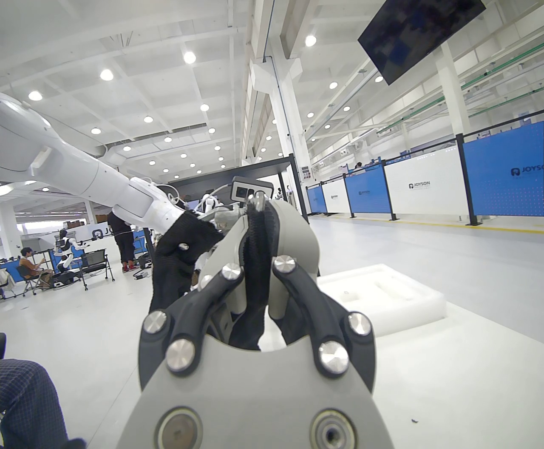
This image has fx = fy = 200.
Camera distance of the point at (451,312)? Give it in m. 0.36
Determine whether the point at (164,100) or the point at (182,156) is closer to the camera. point at (164,100)
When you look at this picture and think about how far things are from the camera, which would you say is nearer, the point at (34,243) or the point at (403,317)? point at (403,317)
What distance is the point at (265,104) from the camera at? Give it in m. 4.81
